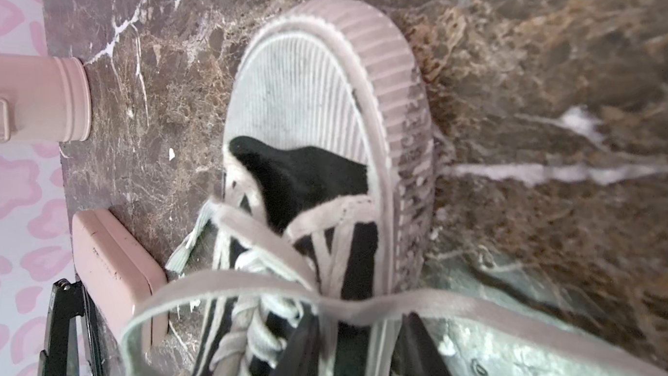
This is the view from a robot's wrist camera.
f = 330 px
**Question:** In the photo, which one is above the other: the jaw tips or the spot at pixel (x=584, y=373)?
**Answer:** The jaw tips

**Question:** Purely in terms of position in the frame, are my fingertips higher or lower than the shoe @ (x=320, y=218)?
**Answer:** Lower

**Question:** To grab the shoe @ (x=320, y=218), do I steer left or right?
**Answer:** Left

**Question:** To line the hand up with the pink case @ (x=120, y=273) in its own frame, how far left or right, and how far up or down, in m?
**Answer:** Left 0.198 meters, then down 0.124 meters

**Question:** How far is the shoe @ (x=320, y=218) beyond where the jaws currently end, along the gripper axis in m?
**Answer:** 0.017 meters

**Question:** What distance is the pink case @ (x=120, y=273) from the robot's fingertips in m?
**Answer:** 0.271 meters

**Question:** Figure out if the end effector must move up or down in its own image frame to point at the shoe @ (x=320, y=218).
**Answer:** Up

